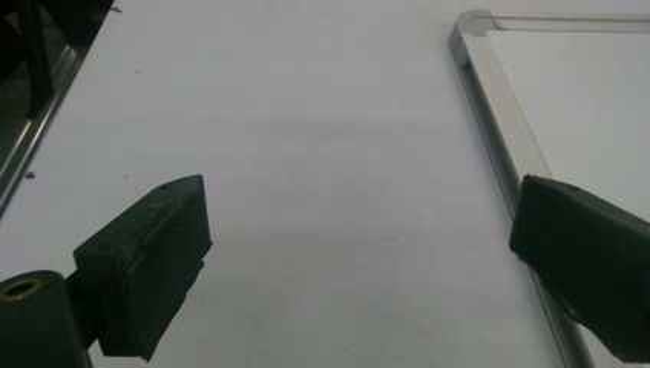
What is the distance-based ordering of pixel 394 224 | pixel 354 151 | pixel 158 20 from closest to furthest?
pixel 394 224
pixel 354 151
pixel 158 20

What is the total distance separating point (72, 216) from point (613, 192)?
24.3 cm

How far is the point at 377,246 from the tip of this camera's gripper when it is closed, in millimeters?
32

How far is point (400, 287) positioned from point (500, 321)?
0.039 metres

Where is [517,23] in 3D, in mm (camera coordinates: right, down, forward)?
(121, -101, 208)

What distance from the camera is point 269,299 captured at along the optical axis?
0.123m

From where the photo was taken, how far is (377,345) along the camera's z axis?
11.7cm

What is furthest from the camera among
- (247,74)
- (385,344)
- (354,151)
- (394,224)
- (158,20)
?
(158,20)

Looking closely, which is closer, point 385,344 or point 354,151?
point 385,344

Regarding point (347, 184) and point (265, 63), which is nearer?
point (347, 184)

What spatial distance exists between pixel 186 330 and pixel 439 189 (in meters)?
0.119

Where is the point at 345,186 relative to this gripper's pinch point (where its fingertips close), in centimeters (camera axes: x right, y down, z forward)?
(0.0, -0.7, 3.9)

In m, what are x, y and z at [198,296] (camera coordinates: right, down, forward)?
(-0.047, 0.041, 0.122)

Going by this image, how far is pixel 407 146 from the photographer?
6.59 inches

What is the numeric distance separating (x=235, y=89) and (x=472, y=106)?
0.131m

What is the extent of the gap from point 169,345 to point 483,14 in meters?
0.243

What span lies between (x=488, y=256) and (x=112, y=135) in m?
0.180

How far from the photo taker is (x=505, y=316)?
12.5 cm

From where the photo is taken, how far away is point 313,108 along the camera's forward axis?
0.177 metres

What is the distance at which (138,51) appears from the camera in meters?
0.192

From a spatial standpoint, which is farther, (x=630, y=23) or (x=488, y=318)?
(x=630, y=23)

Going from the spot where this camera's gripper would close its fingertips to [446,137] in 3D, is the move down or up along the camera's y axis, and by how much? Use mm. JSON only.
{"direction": "up", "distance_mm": 32}

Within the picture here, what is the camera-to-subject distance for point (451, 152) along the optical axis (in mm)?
167

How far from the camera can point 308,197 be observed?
148mm

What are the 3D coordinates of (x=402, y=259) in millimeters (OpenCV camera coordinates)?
(31, 31, 135)

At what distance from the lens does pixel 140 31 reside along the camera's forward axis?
20.2 centimetres

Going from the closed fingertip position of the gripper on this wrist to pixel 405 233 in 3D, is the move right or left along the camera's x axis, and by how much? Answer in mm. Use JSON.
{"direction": "right", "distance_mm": 24}
